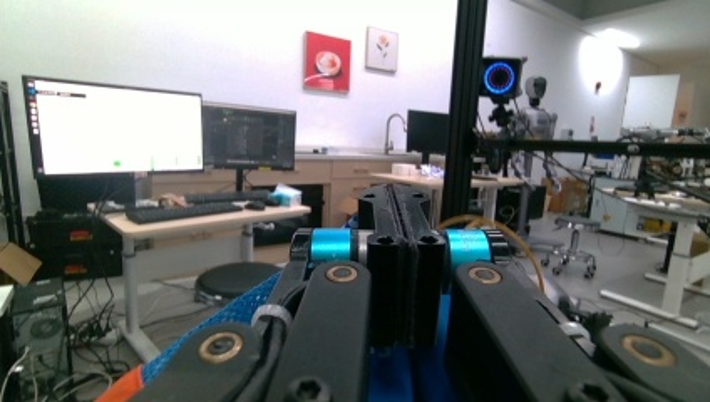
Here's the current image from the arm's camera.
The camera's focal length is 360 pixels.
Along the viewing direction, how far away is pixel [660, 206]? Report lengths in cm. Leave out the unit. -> 118.2
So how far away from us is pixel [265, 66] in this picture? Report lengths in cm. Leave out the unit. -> 307.8
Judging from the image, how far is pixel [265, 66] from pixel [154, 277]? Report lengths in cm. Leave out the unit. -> 204.7
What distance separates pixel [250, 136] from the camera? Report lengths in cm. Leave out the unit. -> 185.1
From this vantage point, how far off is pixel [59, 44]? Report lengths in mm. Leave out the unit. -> 2326
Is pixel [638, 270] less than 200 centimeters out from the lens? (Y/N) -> N.
